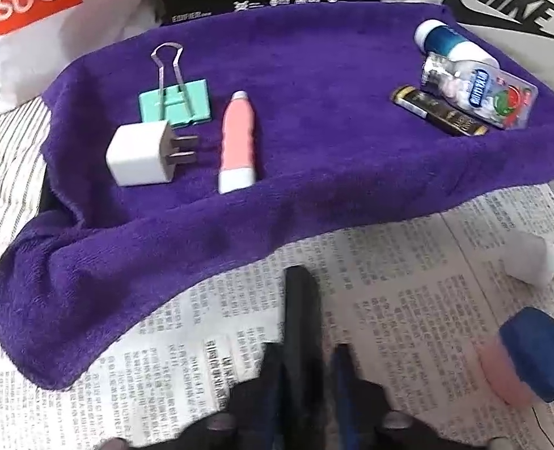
Point x=549, y=237 and point x=356, y=315: which one is nearer to the camera? -> Point x=356, y=315.
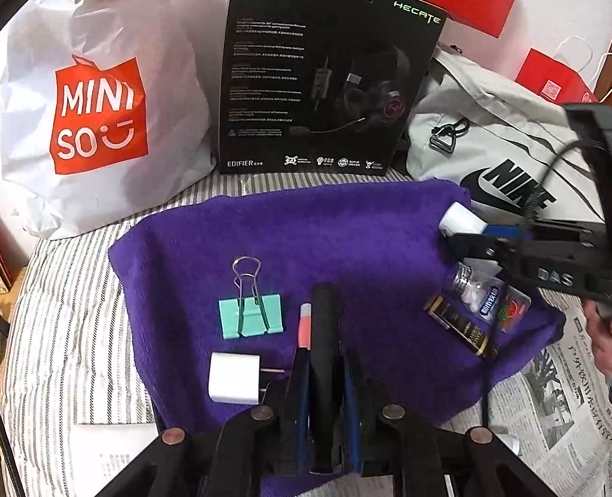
Point x=159, y=440 and point x=419, y=166: which one is nearer to the camera? -> Point x=159, y=440.
